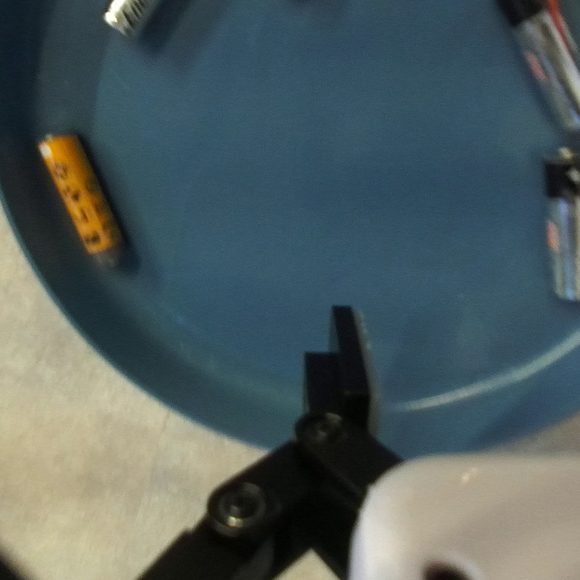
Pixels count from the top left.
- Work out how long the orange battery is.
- Approx. 5.2cm
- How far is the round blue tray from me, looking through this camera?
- Approx. 21.3cm
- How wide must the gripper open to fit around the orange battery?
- Approx. 1.4cm
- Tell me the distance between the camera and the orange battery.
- Approx. 20.8cm
